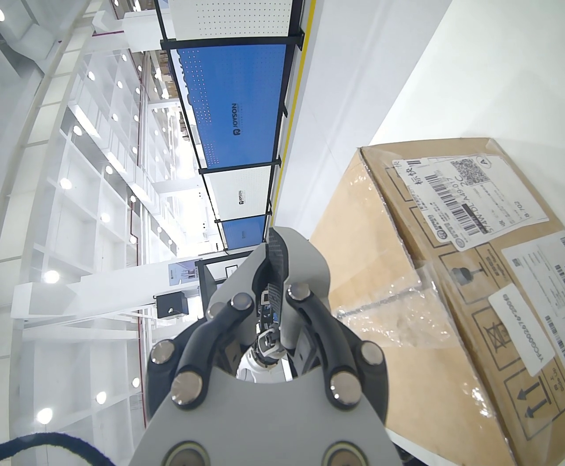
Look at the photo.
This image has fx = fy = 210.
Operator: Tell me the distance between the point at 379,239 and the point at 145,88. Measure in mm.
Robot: Approximately 7332 mm.
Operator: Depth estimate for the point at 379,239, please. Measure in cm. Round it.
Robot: Approximately 17 cm.
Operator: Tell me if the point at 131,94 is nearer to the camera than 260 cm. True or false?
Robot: False.
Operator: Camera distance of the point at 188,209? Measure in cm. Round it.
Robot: Approximately 576 cm.
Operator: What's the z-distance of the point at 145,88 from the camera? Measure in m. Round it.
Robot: Approximately 5.32 m.
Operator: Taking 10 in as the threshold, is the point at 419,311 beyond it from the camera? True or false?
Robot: False.
